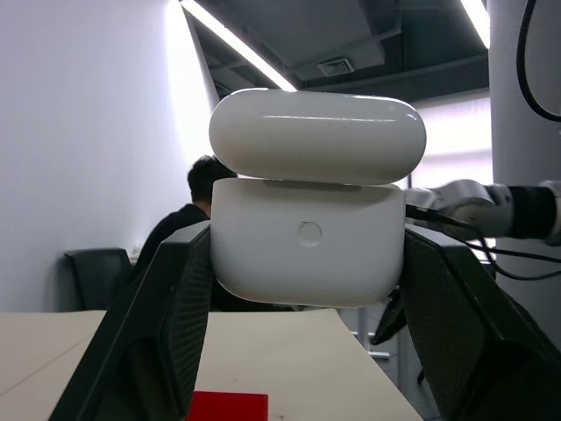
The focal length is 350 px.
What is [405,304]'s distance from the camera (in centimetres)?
9.0

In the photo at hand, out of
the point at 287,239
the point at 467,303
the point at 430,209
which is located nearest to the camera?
the point at 467,303

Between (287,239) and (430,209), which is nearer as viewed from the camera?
(287,239)

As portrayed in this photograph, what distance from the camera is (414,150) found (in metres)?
0.077

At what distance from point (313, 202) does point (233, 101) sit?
3.1cm

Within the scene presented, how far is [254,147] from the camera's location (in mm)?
78

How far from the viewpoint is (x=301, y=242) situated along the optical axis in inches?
3.45

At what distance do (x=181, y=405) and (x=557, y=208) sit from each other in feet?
1.337

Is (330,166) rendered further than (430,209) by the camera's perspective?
No

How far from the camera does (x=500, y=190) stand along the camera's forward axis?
1.141 feet

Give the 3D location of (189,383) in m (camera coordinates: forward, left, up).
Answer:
(0.071, 0.018, -0.036)

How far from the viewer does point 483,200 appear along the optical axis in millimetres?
333

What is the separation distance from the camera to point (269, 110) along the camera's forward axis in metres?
0.077

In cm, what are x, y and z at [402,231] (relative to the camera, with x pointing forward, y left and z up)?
(8.9, -3.2, -0.5)

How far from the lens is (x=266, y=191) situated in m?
0.088

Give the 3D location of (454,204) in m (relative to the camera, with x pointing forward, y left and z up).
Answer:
(0.335, -0.172, 0.007)

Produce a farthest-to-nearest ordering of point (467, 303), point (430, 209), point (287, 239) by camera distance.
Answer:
1. point (430, 209)
2. point (287, 239)
3. point (467, 303)

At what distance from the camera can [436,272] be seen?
0.245 ft

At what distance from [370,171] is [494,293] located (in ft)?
0.115

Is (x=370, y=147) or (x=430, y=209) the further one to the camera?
(x=430, y=209)

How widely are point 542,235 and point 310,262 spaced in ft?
1.216

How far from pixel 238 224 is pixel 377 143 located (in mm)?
39
